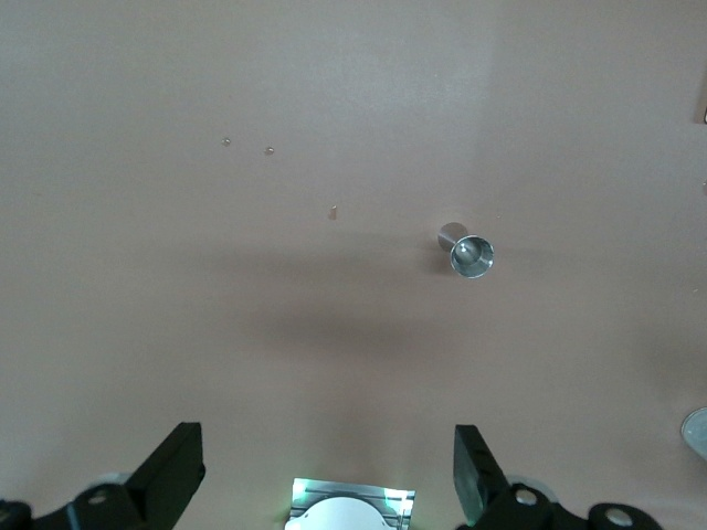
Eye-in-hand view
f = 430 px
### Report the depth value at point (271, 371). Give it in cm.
63.6 centimeters

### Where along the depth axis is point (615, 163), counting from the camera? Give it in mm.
557 millimeters

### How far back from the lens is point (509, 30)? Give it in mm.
514 millimeters

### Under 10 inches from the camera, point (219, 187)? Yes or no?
no

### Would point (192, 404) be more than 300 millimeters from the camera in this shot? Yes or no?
yes

